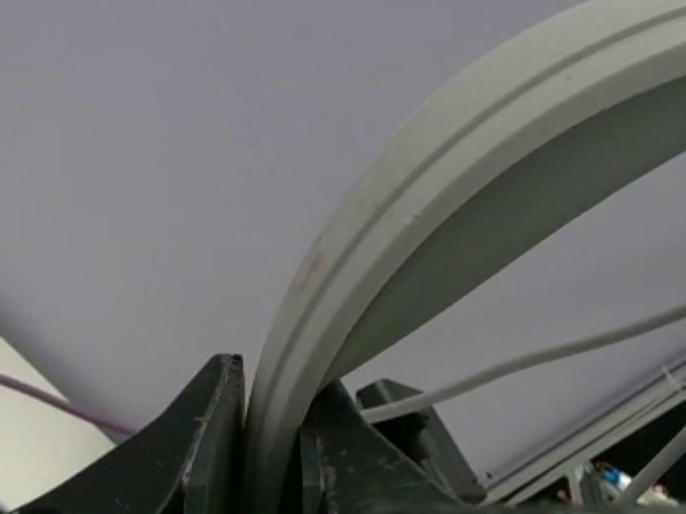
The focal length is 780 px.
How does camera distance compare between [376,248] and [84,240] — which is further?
[84,240]

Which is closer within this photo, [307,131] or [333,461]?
[333,461]

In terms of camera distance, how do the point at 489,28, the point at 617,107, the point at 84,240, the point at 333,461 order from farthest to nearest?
the point at 84,240
the point at 489,28
the point at 617,107
the point at 333,461

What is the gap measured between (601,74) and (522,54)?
0.011m

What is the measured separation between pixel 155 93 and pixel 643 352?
597 mm

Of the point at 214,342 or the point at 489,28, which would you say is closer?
the point at 489,28

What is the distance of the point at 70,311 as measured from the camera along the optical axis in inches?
34.82

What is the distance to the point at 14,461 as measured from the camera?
2.502 feet

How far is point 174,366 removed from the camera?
2.972 feet

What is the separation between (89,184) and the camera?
83.3cm

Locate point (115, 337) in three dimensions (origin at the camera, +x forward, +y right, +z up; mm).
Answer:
(894, -268, -94)

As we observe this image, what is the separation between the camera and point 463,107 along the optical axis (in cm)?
10.4

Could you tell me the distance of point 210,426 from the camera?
0.104 m

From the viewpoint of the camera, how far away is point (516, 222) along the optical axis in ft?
0.398

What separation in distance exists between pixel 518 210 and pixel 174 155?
0.735 metres

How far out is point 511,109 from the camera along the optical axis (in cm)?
10.0

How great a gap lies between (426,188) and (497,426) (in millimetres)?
845

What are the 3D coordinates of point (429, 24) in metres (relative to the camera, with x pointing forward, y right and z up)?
(0.764, 0.083, 0.225)

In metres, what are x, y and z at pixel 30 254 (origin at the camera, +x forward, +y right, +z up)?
(0.861, -0.356, 0.003)

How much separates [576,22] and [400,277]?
44mm

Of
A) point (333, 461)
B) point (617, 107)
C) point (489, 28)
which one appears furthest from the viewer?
point (489, 28)

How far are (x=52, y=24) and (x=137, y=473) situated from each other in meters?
0.786

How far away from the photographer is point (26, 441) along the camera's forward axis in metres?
0.794
